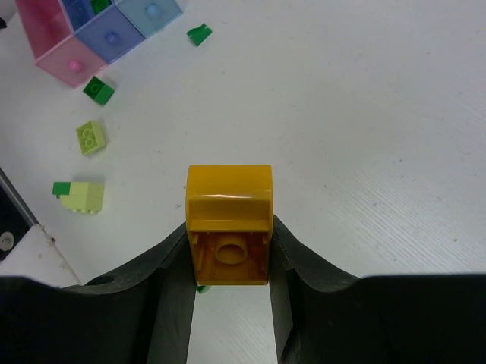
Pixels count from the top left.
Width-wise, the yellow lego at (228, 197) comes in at 32 mm.
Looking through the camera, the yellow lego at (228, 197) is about 109 mm away.
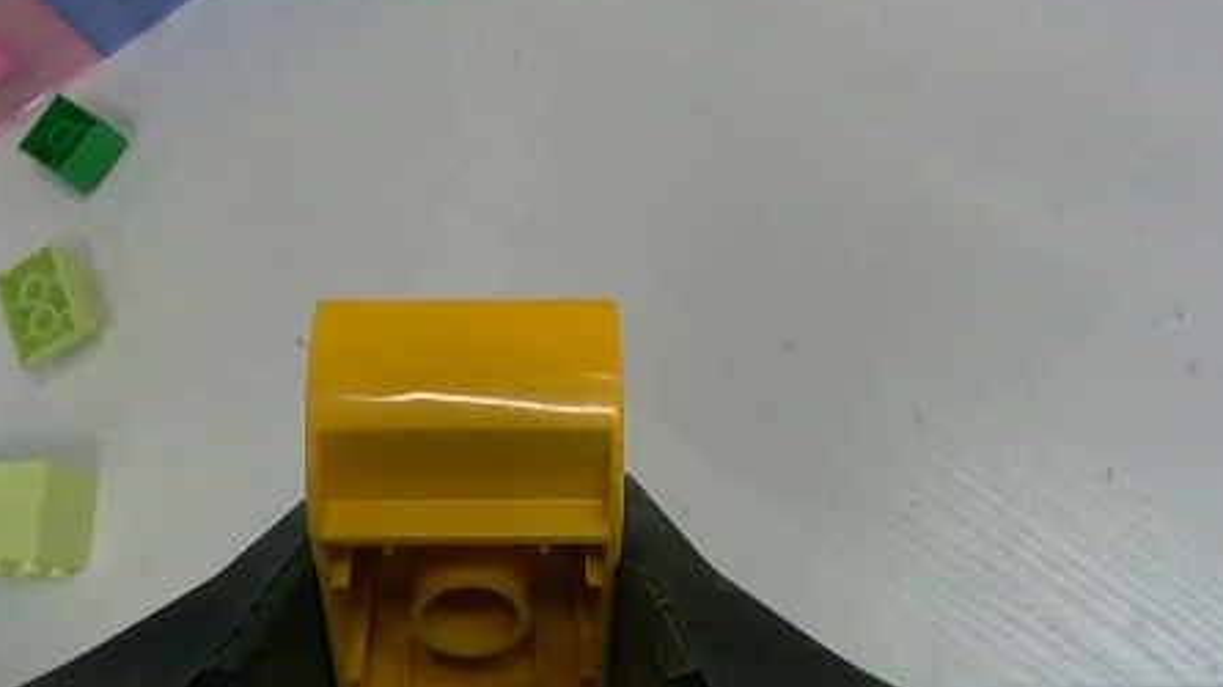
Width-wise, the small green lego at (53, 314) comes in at 38 mm.
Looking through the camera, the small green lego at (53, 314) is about 455 mm away.
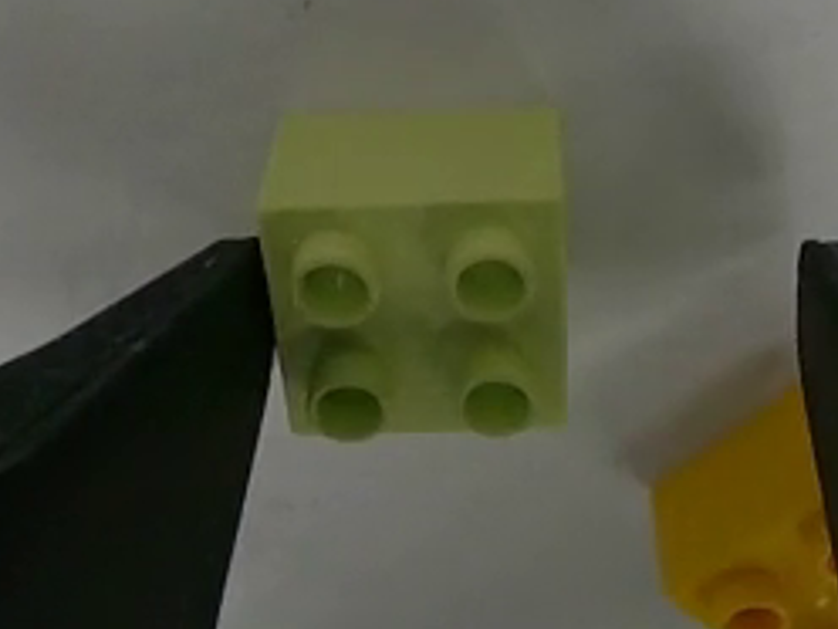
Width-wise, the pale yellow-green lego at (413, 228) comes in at 30 mm.
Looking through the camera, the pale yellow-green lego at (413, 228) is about 134 mm away.
